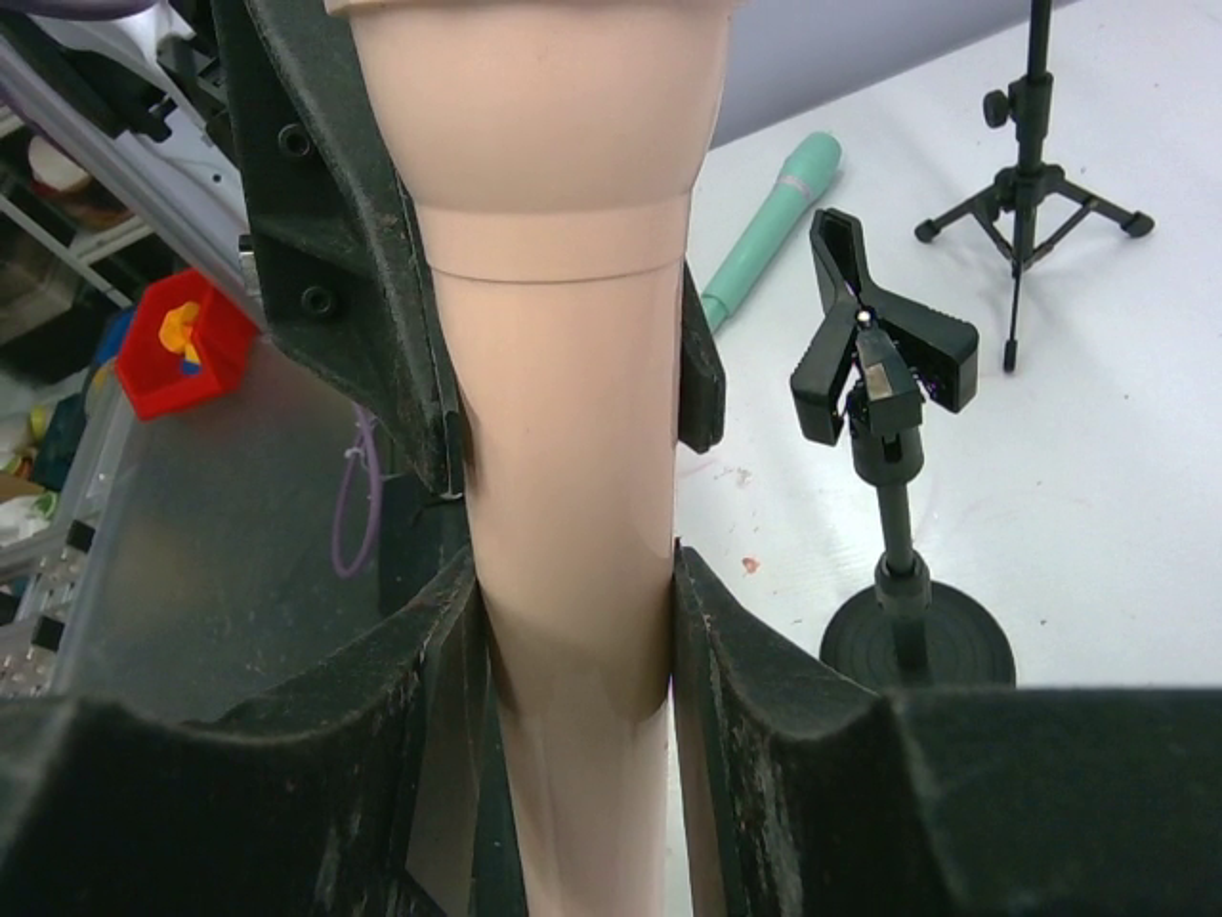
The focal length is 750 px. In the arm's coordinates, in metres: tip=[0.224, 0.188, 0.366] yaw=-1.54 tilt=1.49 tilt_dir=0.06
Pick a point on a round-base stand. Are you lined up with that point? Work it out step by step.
Round-base stand: pixel (965, 640)
Going straight down, the gripper lands at: (585, 562)
Offset right in the picture ~ 0.104 m
Offset up in the picture ~ 0.095 m (measured parallel to the ground, though from here the point appears below the landing spot)
Picture right, in the arm's axes = (cos(yaw), sin(yaw)) = (cos(-1.54), sin(-1.54)) = (0.031, -1.000)
Picture up, in the arm's axes = (-sin(yaw), cos(yaw)) = (1.000, 0.031)
Move = offset right * picture right + offset up * picture up = 0.104 * (0.031, -1.000) + 0.095 * (1.000, 0.031) = (0.098, -0.101) m
Goal = tip + move = (0.224, 0.188) + (0.098, -0.101) = (0.322, 0.087) m
Distance to move = sqrt(0.098**2 + (-0.101)**2) = 0.141 m
Lined up (within 0.02 m)? 0.141 >= 0.02, so no
